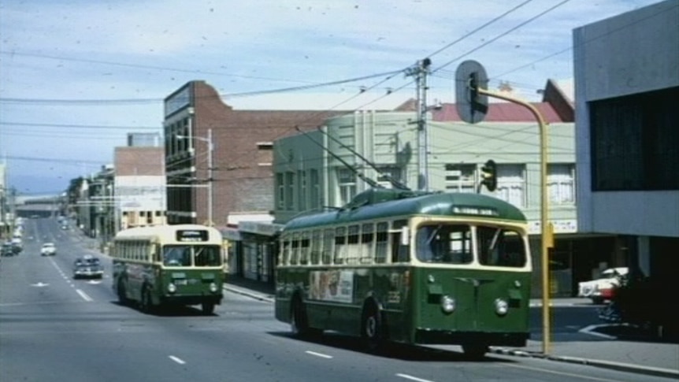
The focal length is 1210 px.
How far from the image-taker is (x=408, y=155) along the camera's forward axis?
4959 cm

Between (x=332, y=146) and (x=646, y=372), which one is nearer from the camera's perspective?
(x=646, y=372)

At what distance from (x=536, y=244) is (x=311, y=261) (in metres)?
24.4

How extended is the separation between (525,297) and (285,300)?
10.1 meters

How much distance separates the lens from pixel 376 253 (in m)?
24.1

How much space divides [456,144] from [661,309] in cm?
2317

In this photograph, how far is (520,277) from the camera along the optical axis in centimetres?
2250

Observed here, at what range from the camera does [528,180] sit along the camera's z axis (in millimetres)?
49500

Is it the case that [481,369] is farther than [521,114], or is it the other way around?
[521,114]

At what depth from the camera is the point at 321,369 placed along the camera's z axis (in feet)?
68.3

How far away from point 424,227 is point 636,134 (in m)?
7.27

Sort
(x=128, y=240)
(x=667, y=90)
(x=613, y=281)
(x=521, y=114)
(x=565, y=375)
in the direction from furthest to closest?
(x=521, y=114)
(x=128, y=240)
(x=613, y=281)
(x=667, y=90)
(x=565, y=375)

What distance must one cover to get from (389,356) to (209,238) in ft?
56.7

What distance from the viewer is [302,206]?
5666cm

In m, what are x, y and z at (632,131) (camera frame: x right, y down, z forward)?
(6.64, -1.35, 27.31)

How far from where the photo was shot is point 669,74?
25.3 meters

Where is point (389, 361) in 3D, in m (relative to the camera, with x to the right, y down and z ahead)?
(0.94, 3.18, 22.59)

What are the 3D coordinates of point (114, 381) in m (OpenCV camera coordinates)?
(-3.56, 3.01, 19.09)

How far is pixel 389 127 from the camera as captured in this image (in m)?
49.8

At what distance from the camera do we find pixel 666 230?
2619 cm

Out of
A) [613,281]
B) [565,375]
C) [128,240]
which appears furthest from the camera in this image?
[128,240]

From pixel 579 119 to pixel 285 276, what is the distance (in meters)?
8.51
